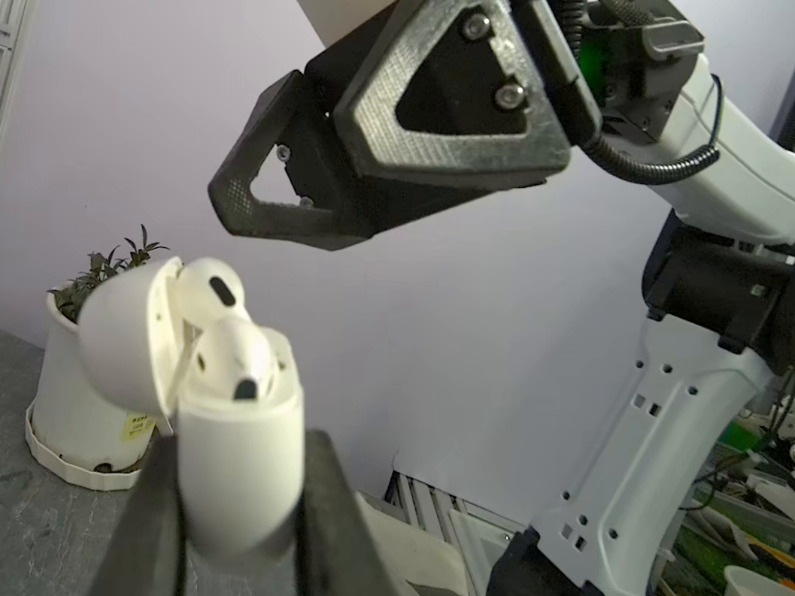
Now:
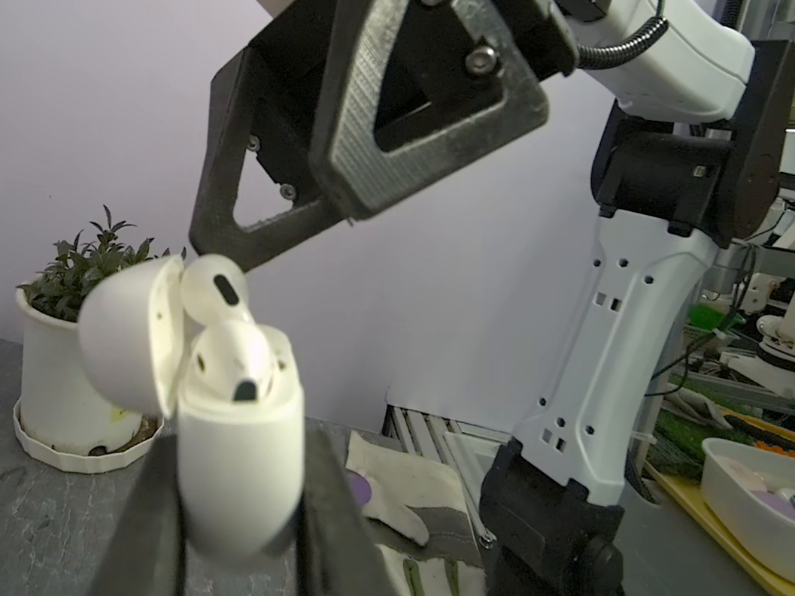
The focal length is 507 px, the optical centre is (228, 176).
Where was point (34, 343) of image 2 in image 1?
[54, 349]
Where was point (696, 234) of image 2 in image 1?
[748, 353]
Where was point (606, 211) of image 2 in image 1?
[655, 314]
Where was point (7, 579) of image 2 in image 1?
[5, 584]
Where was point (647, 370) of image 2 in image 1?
[682, 485]
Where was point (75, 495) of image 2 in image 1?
[77, 509]
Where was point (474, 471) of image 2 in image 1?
[478, 557]
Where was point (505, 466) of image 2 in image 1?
[519, 555]
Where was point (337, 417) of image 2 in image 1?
hidden
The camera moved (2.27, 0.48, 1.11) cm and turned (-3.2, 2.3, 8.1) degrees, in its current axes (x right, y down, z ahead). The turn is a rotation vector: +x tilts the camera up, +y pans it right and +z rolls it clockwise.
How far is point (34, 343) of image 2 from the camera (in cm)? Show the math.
Match in image 1: (54, 349)
Lens distortion: small, but non-square pixels can throw off triangulation
Depth by eye ≈ 50.4 cm
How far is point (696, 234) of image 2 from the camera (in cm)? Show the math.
Match in image 1: (748, 353)
Lens distortion: small, but non-square pixels can throw off triangulation
Depth by eye ≈ 34.8 cm
